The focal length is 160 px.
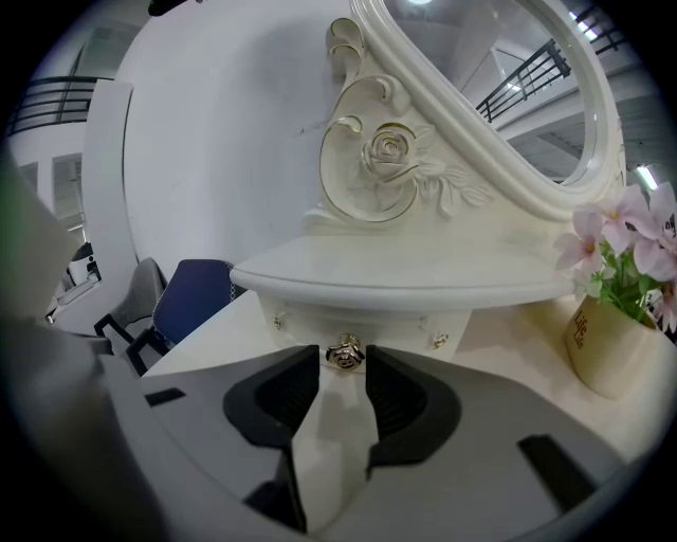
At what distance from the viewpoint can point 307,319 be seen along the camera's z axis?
0.109 metres

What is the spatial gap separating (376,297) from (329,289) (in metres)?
0.023

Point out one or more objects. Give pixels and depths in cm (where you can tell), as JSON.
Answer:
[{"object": "small drawer", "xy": [391, 324], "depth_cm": 9.5}, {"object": "flower pot", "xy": [608, 341]}]

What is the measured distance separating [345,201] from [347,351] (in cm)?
16.2

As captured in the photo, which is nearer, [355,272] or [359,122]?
[355,272]

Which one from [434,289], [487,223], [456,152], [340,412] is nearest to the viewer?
[434,289]

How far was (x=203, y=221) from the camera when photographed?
0.298 meters

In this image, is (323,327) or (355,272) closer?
(355,272)

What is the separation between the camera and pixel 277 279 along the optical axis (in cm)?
9.1

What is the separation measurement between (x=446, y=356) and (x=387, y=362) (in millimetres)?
82

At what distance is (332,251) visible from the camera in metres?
0.136

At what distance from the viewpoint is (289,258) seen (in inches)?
5.08

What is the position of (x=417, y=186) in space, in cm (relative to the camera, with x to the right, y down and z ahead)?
(8.5, -9.4, 16.2)

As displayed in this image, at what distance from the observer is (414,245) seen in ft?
0.494

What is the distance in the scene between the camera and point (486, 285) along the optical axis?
2.66 inches

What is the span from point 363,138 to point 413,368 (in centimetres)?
22.1

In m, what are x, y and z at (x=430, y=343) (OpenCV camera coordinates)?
(0.062, 0.052, 0.099)

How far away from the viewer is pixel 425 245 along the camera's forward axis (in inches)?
5.98
